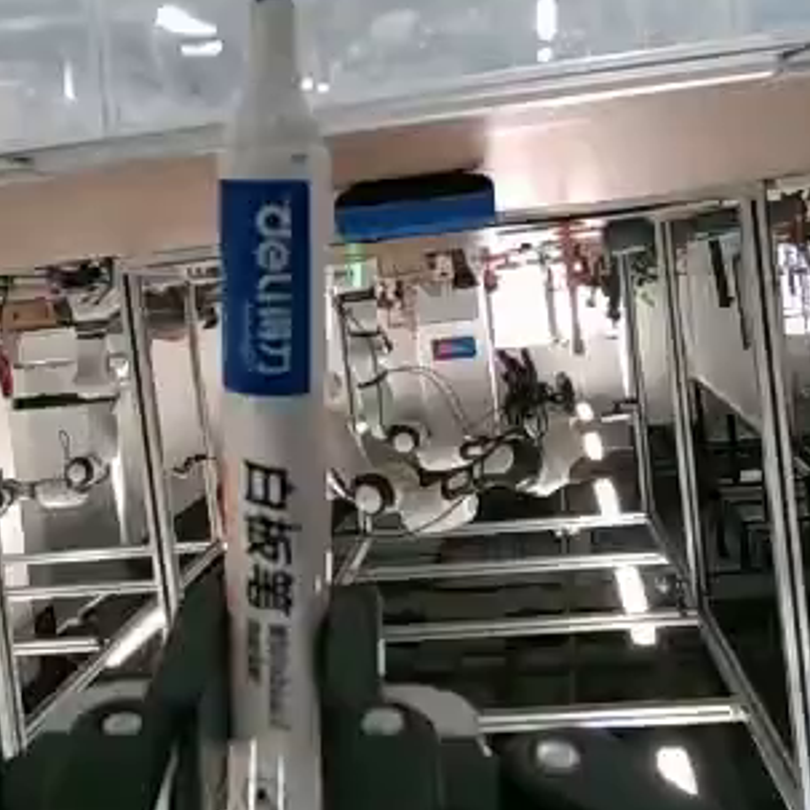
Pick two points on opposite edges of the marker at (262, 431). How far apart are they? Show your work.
Physical span: about 1.3 cm
Edges: (217, 431), (322, 431)
Span in pixels = 322 - 217 = 105 px
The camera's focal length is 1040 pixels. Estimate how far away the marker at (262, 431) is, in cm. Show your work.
Depth = focal length * physical span / span in pixels = 1040 * 1.3 / 105 = 12.9 cm
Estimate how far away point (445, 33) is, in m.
0.212
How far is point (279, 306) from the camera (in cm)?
12.8
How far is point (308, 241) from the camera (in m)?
0.128
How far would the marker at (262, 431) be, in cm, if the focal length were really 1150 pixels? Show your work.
Depth = focal length * physical span / span in pixels = 1150 * 1.3 / 105 = 14.2 cm
